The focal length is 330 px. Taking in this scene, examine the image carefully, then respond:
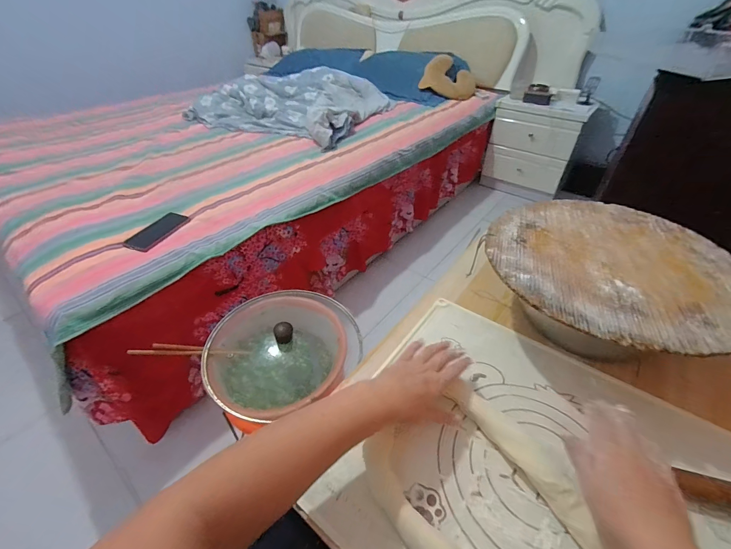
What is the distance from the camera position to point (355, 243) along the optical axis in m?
1.32

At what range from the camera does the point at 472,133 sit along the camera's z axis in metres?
1.69

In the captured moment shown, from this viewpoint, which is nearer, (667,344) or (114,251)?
(667,344)

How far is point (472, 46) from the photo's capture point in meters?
2.22

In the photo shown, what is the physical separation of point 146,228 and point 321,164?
1.953 feet

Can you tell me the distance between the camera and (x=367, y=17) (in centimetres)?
226.3

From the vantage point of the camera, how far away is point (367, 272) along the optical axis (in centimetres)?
145.0

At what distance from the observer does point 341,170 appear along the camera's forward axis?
3.806ft

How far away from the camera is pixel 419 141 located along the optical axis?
54.32 inches

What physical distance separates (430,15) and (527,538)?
2.64m

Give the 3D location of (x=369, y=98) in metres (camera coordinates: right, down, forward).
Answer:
(0.021, -0.895, 1.666)

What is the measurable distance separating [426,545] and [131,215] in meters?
1.02

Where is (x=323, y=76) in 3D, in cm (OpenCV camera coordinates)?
(-22.0, -103.7, 171.4)

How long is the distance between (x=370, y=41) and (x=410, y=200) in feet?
5.00

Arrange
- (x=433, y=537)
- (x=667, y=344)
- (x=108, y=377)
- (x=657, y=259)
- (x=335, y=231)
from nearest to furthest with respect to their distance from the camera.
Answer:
(x=433, y=537) → (x=667, y=344) → (x=657, y=259) → (x=108, y=377) → (x=335, y=231)

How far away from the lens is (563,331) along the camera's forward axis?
1.817ft

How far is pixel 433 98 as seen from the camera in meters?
1.87

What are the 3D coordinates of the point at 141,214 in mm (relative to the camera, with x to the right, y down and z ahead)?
(-631, -169, 918)

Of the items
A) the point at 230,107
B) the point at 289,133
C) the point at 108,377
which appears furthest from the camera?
the point at 230,107

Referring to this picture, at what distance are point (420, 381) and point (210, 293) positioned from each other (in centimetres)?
69.7

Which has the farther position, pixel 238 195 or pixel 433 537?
pixel 238 195

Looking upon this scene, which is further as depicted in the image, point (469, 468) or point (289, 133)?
point (289, 133)

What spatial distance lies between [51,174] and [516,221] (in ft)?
4.87
